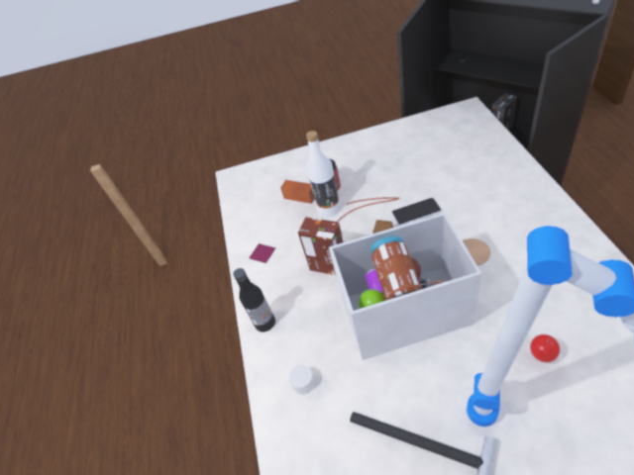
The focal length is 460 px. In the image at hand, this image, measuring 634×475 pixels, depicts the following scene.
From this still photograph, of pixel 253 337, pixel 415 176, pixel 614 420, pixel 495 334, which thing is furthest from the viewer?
pixel 415 176

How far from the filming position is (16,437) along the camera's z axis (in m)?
2.189

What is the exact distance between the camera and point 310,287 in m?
1.319

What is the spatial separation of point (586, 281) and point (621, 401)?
59.5 centimetres

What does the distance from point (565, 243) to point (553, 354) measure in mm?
567

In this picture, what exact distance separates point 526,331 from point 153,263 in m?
2.431

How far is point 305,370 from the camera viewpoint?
110.7 centimetres

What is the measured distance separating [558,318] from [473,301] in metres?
0.248

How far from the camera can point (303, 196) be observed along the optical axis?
153.1cm

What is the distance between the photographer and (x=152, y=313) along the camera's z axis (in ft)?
8.253

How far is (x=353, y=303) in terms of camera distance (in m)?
1.253

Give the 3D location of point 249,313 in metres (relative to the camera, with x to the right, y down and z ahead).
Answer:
(-0.171, 0.193, 1.183)

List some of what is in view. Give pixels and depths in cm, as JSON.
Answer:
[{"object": "cylinder", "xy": [302, 379], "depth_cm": 109.4}, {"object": "bottle", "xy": [322, 179], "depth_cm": 136.9}]

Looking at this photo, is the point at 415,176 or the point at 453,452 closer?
the point at 453,452

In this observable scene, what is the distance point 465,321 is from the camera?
112.1 cm

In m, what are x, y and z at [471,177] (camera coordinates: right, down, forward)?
(0.511, -0.199, 1.490)

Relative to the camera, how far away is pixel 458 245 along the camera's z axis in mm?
1069

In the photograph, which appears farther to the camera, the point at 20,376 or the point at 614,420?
the point at 20,376
